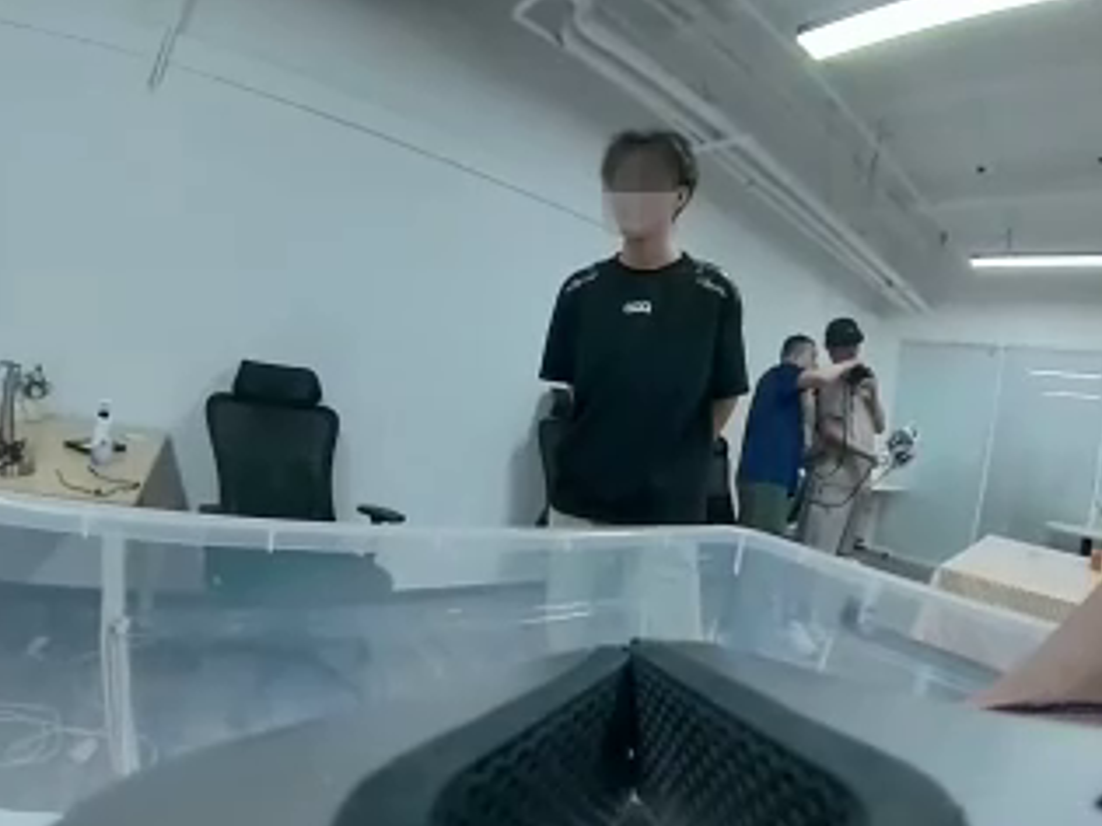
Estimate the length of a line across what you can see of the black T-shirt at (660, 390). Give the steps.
Actual size ≈ 43.0 cm
Endpoints: (571, 390), (743, 390)
Size in pixels = 743 − 571 = 172 px
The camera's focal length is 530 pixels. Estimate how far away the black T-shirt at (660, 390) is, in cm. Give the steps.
Depth = focal length × actual size ÷ size in pixels = 530 × 43.0 ÷ 172 = 132.5 cm
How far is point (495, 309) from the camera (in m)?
2.64
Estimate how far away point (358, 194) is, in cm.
213.8
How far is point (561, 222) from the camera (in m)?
2.88
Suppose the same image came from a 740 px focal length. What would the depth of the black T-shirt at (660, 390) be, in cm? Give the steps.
Depth = focal length × actual size ÷ size in pixels = 740 × 43.0 ÷ 172 = 185.0 cm
